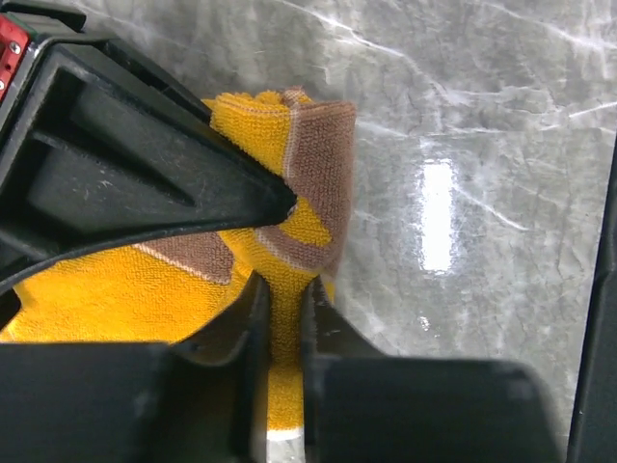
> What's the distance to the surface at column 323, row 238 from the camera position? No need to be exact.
approx. 13 centimetres
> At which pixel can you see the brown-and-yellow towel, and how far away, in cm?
column 95, row 299, 18 centimetres
